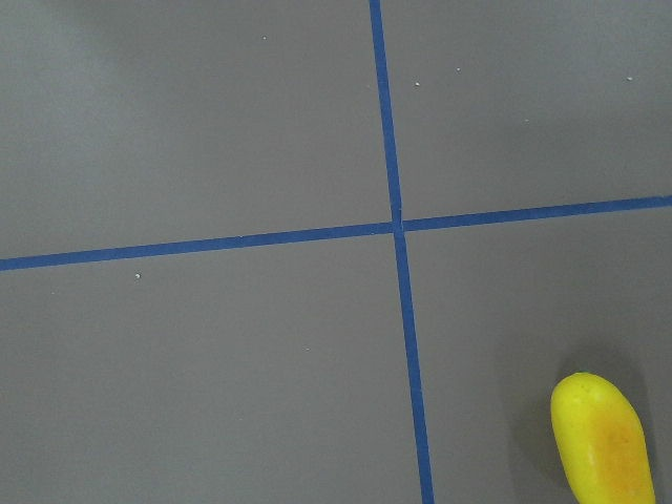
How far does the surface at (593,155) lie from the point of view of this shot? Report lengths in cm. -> 41.9 centimetres
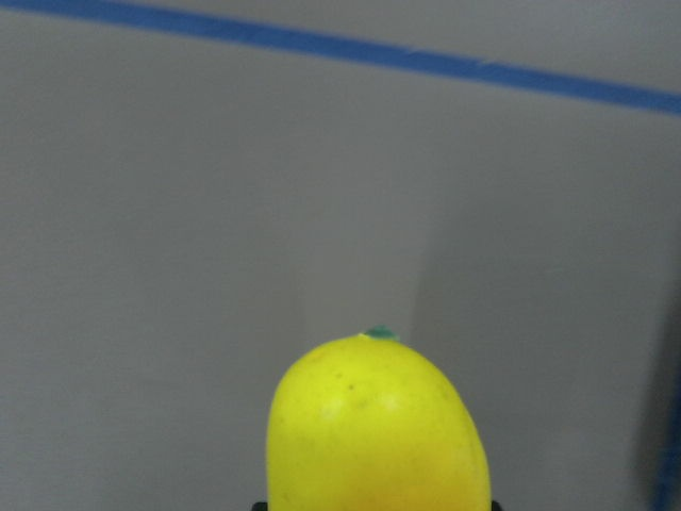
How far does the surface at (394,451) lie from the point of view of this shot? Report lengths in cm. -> 13.6 centimetres
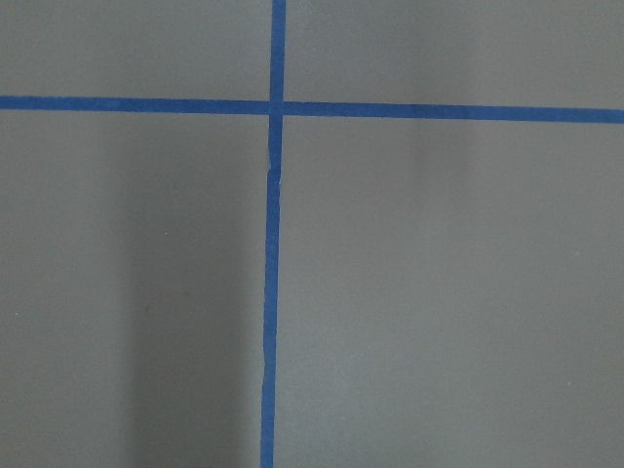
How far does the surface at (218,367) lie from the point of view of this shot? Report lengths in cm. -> 34.1 centimetres
